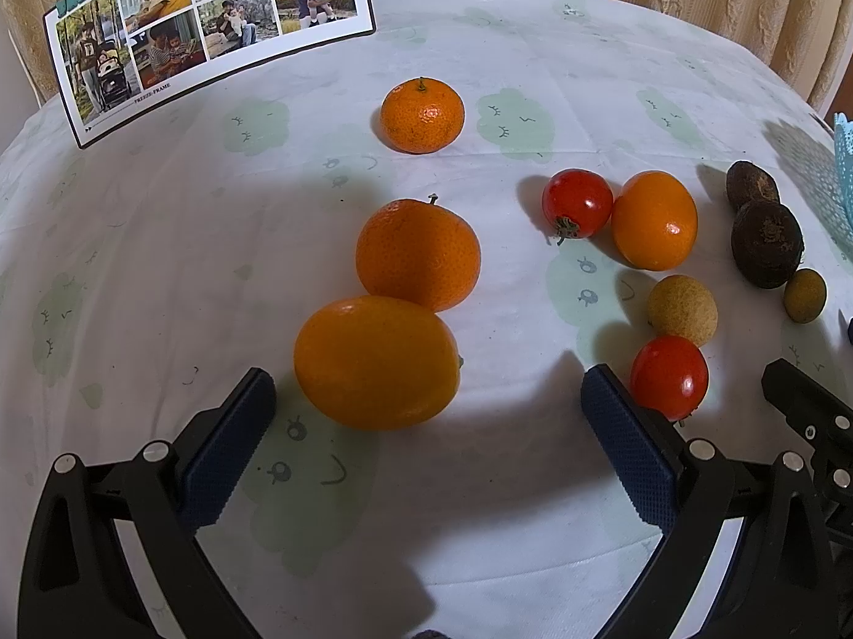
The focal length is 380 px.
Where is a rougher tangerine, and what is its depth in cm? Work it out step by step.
Position in the image: (419, 254)
Endpoints: (359, 234), (480, 268)
Span in the image = √((480 − 359)² + (268 − 234)²) = 126 px
Actual span ≈ 3.8 cm
Distance = focal length × actual span / span in the image = 380 × 3.8 / 126 = 11.5 cm
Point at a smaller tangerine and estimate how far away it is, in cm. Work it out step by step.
Position in the image: (422, 116)
Endpoints: (380, 128), (463, 104)
Span in the image = √((463 − 380)² + (128 − 104)²) = 86 px
Actual span ≈ 4.0 cm
Distance = focal length × actual span / span in the image = 380 × 4.0 / 86 = 17.7 cm
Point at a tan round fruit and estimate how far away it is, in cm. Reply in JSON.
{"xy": [682, 310], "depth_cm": 10.5}
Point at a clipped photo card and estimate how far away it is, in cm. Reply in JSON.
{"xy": [210, 11], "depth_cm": 22.1}
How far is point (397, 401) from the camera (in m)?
0.09
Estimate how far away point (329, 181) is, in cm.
17.1
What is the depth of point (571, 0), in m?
0.34
